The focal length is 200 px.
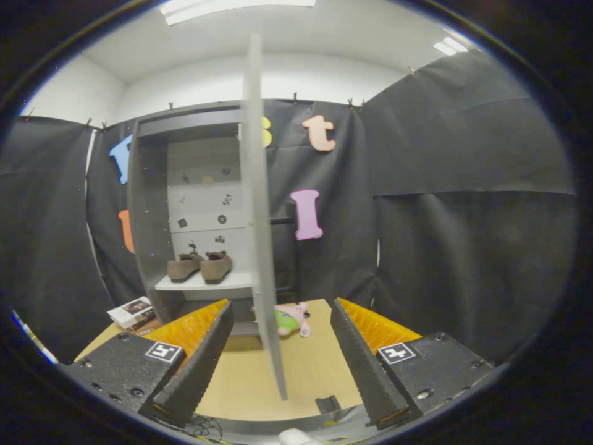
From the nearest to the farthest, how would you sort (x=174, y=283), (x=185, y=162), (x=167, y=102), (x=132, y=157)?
(x=132, y=157), (x=174, y=283), (x=185, y=162), (x=167, y=102)

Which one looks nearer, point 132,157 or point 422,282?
point 132,157

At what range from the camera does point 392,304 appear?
41.85 inches

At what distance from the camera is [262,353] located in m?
0.58

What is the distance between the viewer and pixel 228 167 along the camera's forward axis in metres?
0.79

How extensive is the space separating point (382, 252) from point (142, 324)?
142.2 centimetres

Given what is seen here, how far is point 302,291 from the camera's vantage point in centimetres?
121.0

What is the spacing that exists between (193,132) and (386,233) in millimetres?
1161

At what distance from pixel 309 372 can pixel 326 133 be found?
4.607ft

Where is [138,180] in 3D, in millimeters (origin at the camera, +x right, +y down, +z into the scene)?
(-513, -164, 482)

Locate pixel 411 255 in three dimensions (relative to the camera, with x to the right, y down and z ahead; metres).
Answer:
(0.632, 0.201, 0.939)

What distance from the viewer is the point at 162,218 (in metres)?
0.67

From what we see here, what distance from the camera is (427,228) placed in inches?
32.66

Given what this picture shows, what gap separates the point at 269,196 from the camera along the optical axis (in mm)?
1116

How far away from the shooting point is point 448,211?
0.69 metres

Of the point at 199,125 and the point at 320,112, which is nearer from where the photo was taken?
the point at 199,125

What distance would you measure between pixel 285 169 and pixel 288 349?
104.5 centimetres

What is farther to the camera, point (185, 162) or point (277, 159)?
point (277, 159)

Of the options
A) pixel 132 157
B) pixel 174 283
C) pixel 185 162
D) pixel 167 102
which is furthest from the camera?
pixel 167 102

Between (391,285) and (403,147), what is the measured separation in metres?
0.93

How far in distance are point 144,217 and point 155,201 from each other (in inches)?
4.93

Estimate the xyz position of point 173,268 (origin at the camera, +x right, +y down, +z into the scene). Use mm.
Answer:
(-413, 179, 562)

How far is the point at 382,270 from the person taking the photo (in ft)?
3.88
